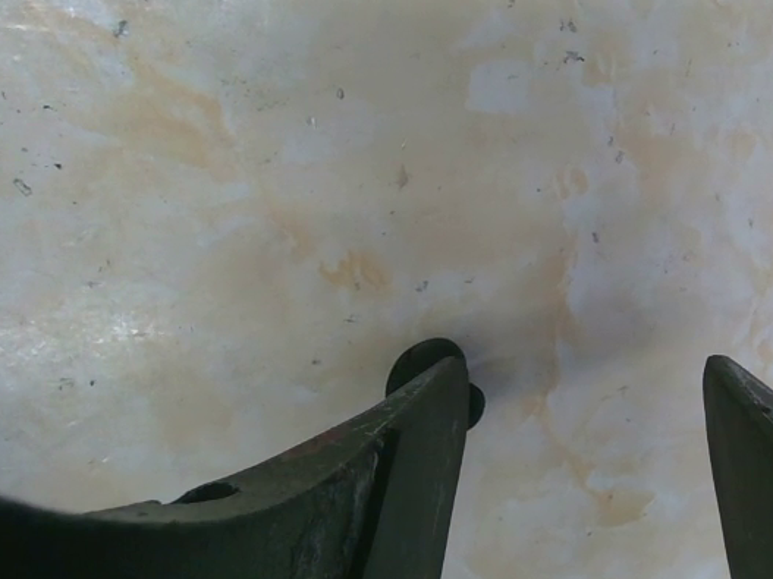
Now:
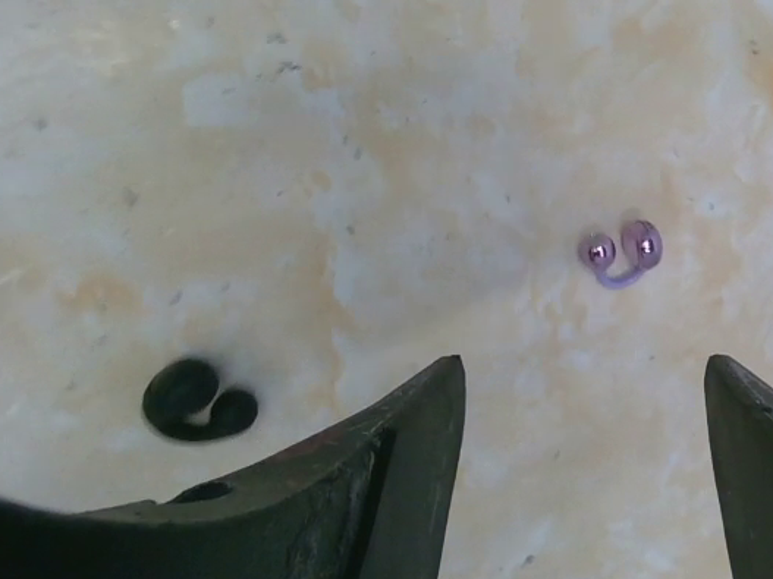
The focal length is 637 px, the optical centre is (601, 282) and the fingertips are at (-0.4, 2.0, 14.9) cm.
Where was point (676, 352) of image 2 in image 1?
out of view
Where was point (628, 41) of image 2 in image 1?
out of view
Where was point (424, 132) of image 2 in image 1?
[686, 142]
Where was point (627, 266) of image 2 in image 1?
out of view
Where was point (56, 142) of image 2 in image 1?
[350, 113]
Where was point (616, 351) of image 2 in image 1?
out of view
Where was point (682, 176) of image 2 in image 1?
out of view
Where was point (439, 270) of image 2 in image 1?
[670, 290]
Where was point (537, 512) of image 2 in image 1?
[705, 554]
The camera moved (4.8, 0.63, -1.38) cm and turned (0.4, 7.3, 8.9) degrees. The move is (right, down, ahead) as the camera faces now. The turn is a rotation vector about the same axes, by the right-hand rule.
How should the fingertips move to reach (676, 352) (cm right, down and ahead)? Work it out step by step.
Match in image 1: out of view, so can't triangulate
Estimated depth ≈ 26.8 cm
Right of the camera = (x - centre x) · depth / focal length = (676 - 601) · 26.8 / 637 = 3.2 cm
Down from the camera = (y - centre y) · depth / focal length = (352 - 282) · 26.8 / 637 = 2.9 cm
Offset = (right, down, depth) - fingertips = (3.2, 2.9, 26.8) - (-0.4, 2.0, 14.9) = (3.6, 0.9, 11.9) cm
Would closing now pinch that exact spot? no
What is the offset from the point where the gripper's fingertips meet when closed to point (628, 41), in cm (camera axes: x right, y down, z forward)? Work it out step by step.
Match in image 1: out of view, so can't triangulate
Estimated depth ≈ 22.2 cm
Right of the camera = (x - centre x) · depth / focal length = (628 - 601) · 22.2 / 637 = 0.9 cm
Down from the camera = (y - centre y) · depth / focal length = (41 - 282) · 22.2 / 637 = -8.4 cm
Offset = (right, down, depth) - fingertips = (0.9, -8.4, 22.2) - (-0.4, 2.0, 14.9) = (1.3, -10.4, 7.3) cm
Would closing now pinch that exact spot? no
